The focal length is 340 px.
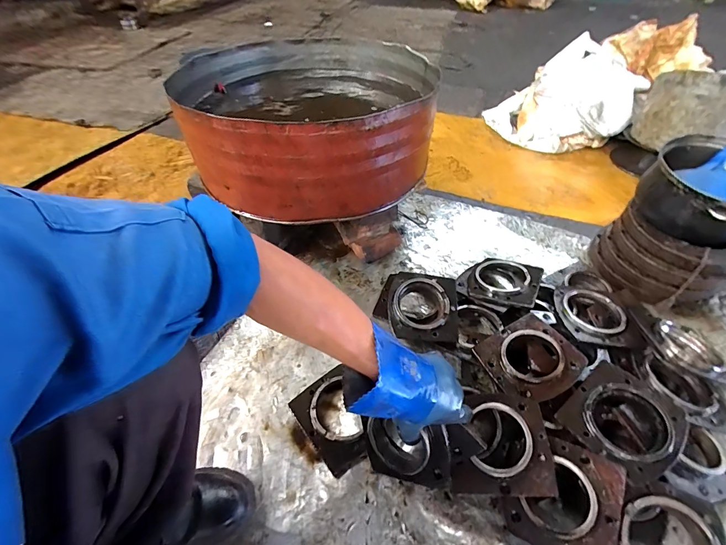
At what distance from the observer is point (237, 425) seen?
1.978 feet

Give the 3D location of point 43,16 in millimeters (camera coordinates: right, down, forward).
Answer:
(-1414, -1133, 1499)

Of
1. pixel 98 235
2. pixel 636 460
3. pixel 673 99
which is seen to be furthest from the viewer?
pixel 673 99

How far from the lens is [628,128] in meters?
1.179

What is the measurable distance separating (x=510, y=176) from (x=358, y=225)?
2.294 ft

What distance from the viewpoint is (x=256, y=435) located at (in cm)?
59.4

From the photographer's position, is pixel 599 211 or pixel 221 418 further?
pixel 599 211

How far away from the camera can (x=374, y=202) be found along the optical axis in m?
0.679

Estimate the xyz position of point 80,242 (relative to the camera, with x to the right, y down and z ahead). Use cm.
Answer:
(-16.6, -1.8, 19.8)

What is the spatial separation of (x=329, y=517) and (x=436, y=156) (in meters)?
1.104

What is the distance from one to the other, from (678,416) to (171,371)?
72.6 centimetres

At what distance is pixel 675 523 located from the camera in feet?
1.707

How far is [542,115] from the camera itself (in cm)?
122.9

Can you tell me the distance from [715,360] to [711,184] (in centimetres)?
34.6

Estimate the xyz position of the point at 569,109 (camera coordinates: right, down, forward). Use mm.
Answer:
(717, -566, 1176)

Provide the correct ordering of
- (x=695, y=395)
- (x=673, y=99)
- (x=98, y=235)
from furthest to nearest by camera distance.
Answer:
(x=673, y=99) → (x=695, y=395) → (x=98, y=235)

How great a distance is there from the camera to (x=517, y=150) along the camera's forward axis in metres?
1.268

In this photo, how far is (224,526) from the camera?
1.582 feet

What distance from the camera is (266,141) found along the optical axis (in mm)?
547

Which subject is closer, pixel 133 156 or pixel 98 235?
pixel 98 235

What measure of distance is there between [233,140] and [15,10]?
193.0cm

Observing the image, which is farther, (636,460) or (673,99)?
(673,99)

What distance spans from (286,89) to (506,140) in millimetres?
873
